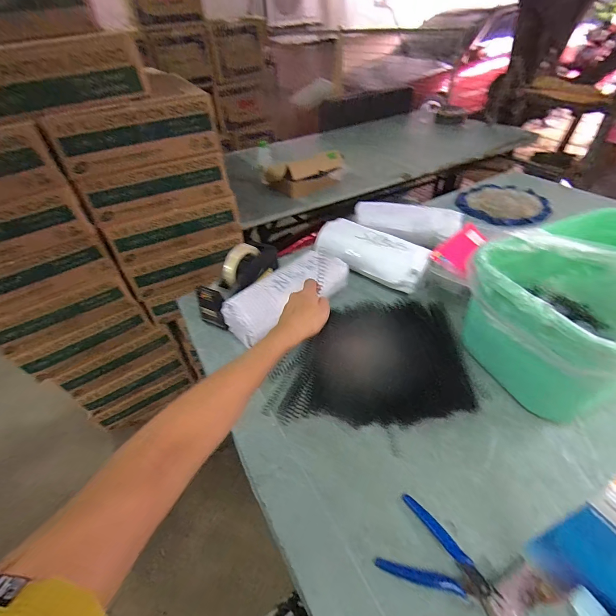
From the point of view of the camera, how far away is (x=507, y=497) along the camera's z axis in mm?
405

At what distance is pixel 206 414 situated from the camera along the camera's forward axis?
0.349m

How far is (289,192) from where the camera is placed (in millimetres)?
1516

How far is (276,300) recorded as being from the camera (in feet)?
1.975

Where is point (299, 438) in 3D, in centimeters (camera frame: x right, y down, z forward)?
(-1.3, 19.7, 48.4)

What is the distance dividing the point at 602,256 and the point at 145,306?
1287 mm

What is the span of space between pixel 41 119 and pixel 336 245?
2.643ft

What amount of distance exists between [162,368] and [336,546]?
4.031 ft

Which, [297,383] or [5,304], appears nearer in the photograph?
[297,383]

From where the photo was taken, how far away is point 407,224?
80.7 centimetres

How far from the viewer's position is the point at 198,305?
0.681 metres

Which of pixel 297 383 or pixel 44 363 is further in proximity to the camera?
pixel 44 363

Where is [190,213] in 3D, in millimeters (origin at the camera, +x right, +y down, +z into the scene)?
(-400, -324, 1091)

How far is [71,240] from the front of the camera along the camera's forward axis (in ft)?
3.215

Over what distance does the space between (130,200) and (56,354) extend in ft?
2.093

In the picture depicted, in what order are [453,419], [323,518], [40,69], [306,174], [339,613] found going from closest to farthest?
[339,613] → [323,518] → [453,419] → [40,69] → [306,174]

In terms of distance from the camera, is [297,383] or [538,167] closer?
[297,383]

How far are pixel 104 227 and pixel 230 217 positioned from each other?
0.385 meters

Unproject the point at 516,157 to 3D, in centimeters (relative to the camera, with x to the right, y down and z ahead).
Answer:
(143.7, -103.4, 220.0)

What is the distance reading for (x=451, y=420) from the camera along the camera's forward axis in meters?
0.488

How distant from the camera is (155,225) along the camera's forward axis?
1.063 meters

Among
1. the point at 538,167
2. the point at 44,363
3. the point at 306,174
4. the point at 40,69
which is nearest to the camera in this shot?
the point at 40,69

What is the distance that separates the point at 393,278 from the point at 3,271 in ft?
4.150
